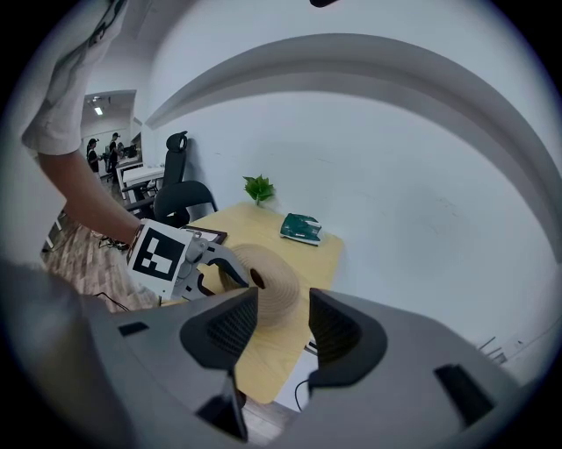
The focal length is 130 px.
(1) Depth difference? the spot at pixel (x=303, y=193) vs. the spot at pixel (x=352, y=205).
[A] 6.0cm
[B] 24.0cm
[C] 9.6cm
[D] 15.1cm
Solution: C
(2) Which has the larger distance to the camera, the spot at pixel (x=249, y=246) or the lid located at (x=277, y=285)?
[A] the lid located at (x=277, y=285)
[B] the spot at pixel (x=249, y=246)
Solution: B
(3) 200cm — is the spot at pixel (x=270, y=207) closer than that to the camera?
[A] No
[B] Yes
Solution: B
